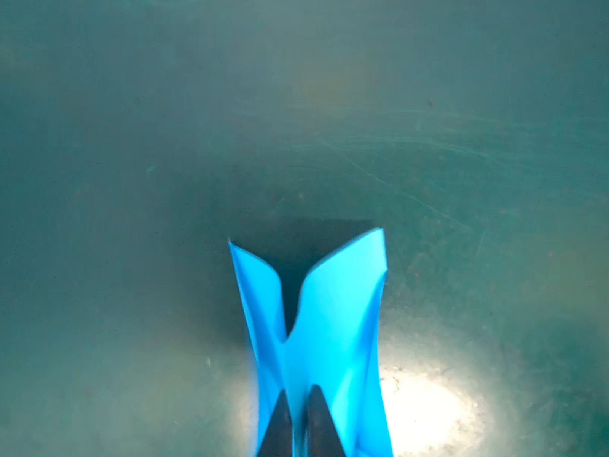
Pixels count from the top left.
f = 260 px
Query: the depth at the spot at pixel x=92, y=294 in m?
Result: 0.141
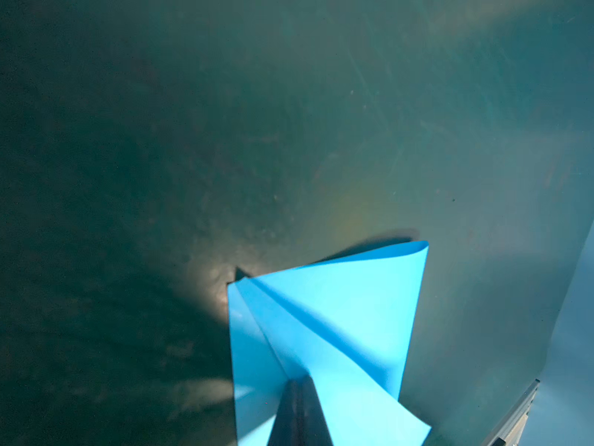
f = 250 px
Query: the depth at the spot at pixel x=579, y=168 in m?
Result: 0.264
